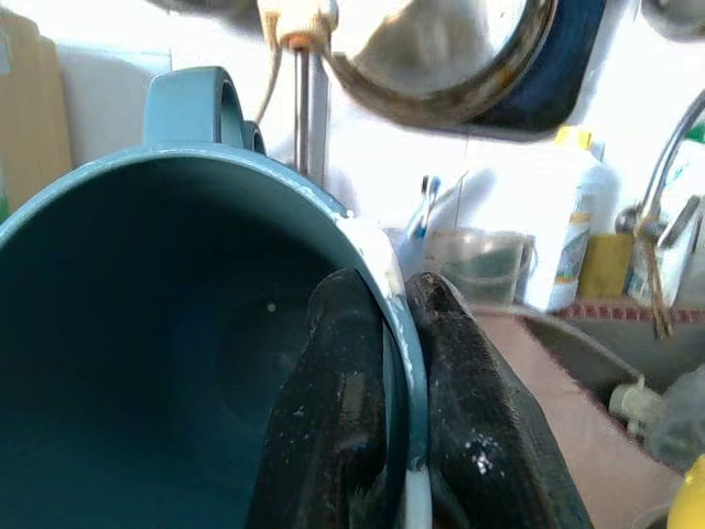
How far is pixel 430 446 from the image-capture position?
0.202ft

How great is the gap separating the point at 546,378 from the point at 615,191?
1.156ft

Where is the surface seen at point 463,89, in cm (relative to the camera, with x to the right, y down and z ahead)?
(12.4, -19.7, 50.1)

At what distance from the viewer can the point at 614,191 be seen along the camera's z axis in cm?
62.8

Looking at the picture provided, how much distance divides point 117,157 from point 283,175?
0.099 ft

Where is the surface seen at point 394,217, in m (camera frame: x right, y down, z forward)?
(0.057, -0.063, 0.616)

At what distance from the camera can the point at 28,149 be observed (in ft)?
1.45

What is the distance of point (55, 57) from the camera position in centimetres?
49.3

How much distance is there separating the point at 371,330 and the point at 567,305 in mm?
594

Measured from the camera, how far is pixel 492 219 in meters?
0.63

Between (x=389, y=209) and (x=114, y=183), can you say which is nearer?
(x=114, y=183)

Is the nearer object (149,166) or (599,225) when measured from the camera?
(149,166)

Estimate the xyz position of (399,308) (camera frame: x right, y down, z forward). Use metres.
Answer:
(0.007, 0.007, 0.068)

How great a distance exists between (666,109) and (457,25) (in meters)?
0.34

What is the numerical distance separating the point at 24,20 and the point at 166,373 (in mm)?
476

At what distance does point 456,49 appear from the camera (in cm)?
48.0

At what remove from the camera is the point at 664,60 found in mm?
580

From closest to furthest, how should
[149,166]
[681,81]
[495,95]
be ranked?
[149,166] → [495,95] → [681,81]

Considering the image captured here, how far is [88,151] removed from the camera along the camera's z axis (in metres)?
0.56

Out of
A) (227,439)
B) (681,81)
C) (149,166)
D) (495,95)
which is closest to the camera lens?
(149,166)

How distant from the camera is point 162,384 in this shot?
0.457 feet

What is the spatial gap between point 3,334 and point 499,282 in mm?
510

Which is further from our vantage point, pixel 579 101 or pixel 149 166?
pixel 579 101
